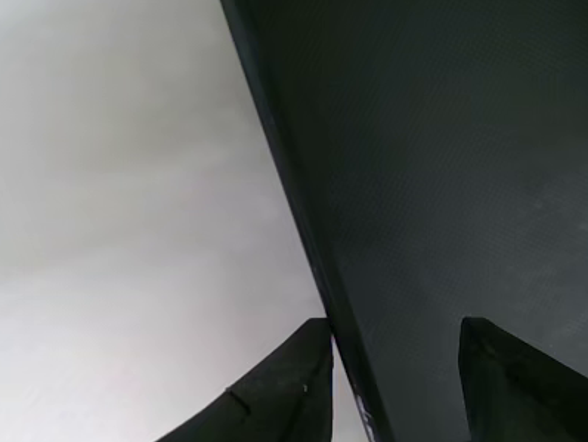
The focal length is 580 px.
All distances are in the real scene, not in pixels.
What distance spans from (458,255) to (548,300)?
0.113 ft

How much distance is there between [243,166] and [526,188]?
0.088 meters

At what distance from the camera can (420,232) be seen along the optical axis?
0.176 meters

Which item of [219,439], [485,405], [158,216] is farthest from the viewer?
[158,216]

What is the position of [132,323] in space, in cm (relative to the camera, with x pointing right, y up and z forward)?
(-4.4, -2.8, 16.0)

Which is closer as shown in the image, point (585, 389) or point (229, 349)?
point (585, 389)

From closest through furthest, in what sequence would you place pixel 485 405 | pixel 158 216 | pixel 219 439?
pixel 219 439 → pixel 485 405 → pixel 158 216

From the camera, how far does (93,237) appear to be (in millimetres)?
158

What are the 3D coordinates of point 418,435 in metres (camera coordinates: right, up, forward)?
(0.040, -0.069, 0.180)

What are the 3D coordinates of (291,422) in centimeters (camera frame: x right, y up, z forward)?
(0.0, -2.3, 6.4)

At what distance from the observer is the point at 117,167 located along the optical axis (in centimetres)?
15.7

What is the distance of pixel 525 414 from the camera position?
7.2cm

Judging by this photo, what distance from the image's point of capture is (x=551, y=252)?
179mm

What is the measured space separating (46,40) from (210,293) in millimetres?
77

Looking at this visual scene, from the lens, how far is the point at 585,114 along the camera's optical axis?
17.5cm

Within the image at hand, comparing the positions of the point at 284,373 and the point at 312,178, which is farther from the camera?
the point at 312,178

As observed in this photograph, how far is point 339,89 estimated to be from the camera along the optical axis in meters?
0.170

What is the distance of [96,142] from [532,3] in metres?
0.132

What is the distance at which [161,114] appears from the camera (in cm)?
15.7

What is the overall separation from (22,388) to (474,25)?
0.536 feet

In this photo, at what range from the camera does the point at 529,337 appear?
180mm

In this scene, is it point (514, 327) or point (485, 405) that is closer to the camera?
point (485, 405)

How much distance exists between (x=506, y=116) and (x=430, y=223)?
0.131ft
